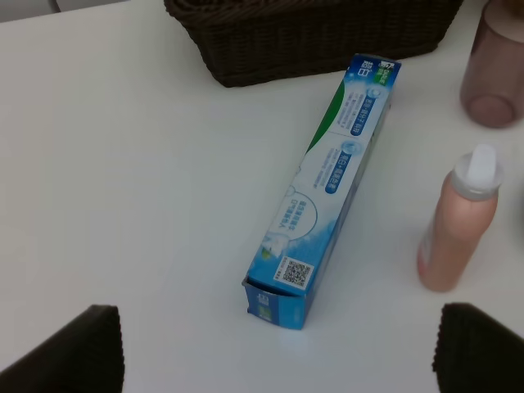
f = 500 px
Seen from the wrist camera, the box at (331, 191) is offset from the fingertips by 4.3 cm right.
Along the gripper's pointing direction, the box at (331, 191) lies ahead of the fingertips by 22.2 cm.
